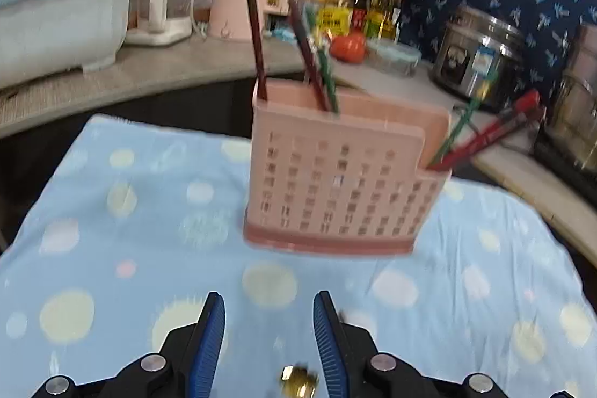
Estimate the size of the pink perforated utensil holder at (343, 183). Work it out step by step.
True size: about 16.0 cm
Opposite edges: (341, 255), (355, 90)
Apparent size = sqrt((355 - 341)^2 + (255 - 90)^2) = 166 px
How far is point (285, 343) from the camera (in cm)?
24.8
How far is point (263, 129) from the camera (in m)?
0.247
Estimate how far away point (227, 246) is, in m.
0.321
